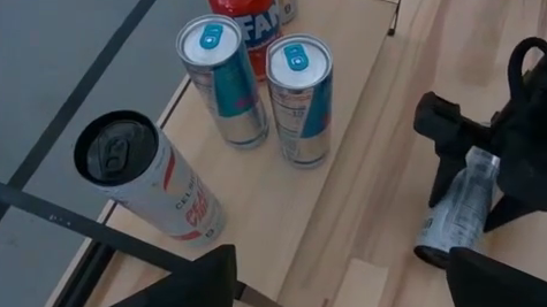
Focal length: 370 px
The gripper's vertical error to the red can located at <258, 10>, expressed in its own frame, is 11cm up.
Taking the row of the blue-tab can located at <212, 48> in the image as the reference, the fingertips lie below it.
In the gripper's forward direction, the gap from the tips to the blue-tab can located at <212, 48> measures 21cm.
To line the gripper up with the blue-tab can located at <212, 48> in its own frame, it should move 9cm left and 7cm up.
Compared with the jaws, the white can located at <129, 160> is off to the left.
